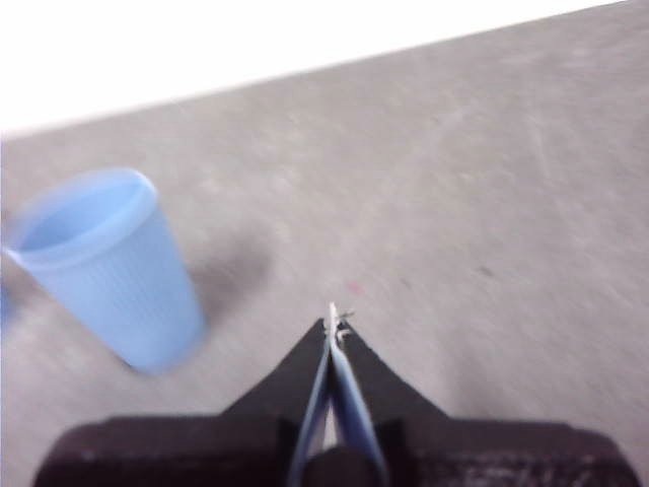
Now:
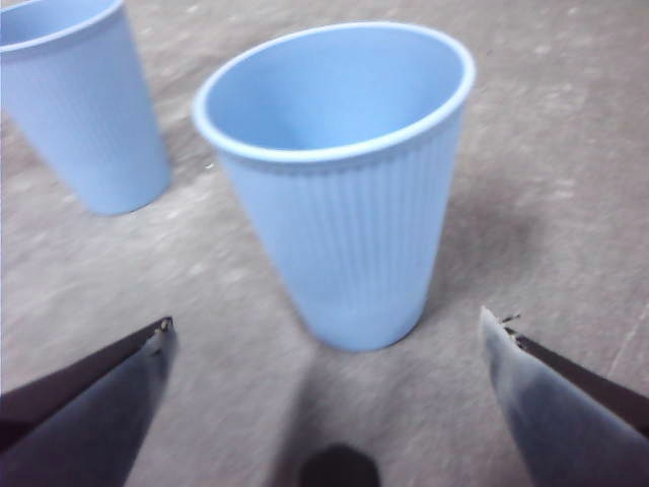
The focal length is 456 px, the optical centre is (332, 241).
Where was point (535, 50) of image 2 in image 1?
[270, 149]
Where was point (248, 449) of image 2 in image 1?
hidden
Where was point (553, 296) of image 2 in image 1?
[278, 296]
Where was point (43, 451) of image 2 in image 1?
on the gripper
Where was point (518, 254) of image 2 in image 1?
[260, 280]
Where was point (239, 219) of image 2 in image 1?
[77, 324]
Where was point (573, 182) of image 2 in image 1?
[290, 228]
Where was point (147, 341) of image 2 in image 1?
on the gripper
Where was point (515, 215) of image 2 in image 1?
[258, 258]
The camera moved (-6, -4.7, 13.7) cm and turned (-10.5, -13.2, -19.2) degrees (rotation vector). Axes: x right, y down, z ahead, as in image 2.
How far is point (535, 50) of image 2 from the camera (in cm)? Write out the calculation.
Match in image 1: (270, 149)
Lens distortion: small
With the camera's turn undone = (270, 149) rotated by (10.5, 13.2, 19.2) degrees = (424, 60)
Shift in x = 424 − 535 = -111 px
Pixels from centre = 424 − 332 = 92 px
Depth = (focal length × move right − pixels from centre × move ahead) ÷ shift = (456 × (-6) − 92 × 13.7) ÷ (-111) = (-2736 − 1260.4) ÷ (-111) = -3996.4 ÷ (-111) = 36.0 cm
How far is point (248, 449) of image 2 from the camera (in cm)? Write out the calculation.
Match in image 1: hidden, so can't triangulate
Depth by eye ≈ 17.0 cm
